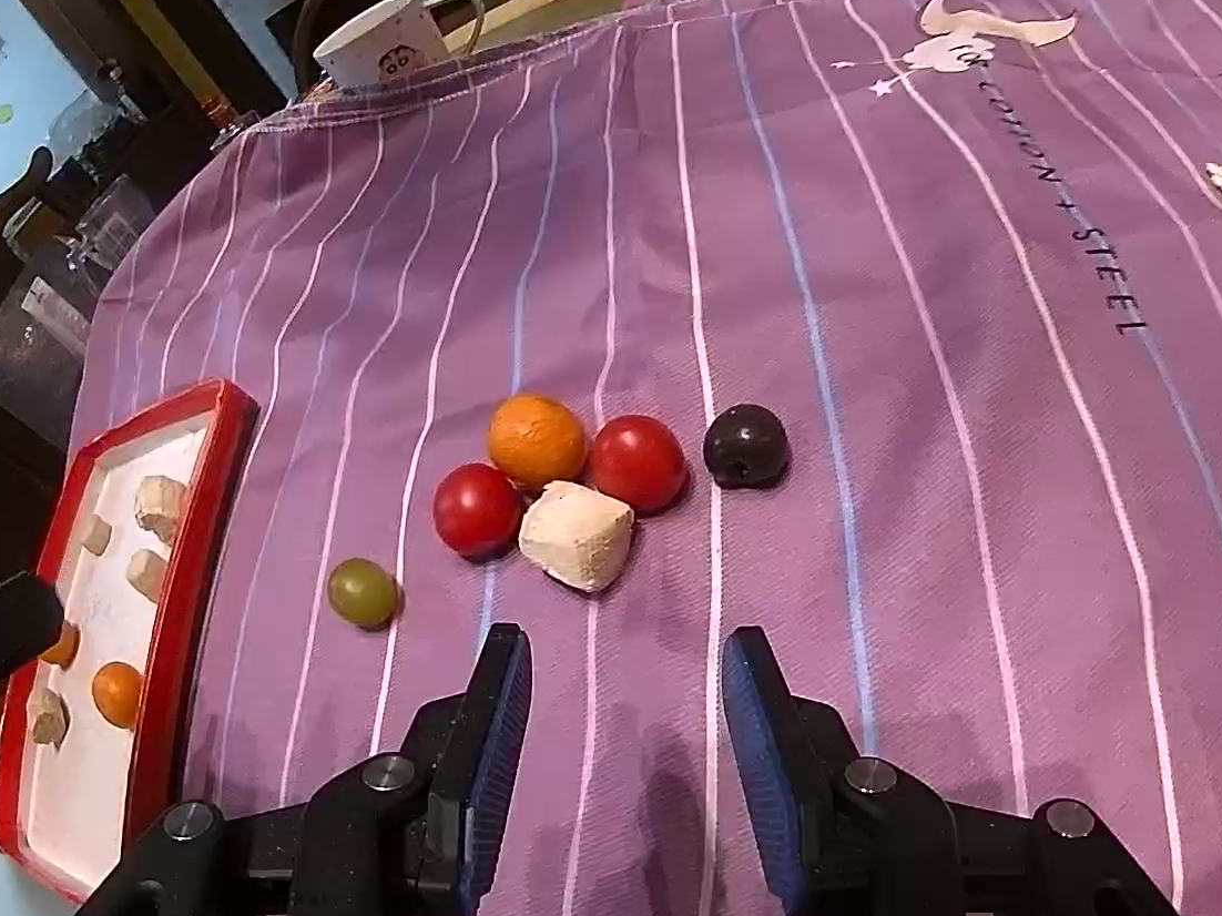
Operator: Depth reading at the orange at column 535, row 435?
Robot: 22.9 centimeters
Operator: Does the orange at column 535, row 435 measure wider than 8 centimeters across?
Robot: no
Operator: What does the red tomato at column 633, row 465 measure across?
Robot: 3.3 centimeters
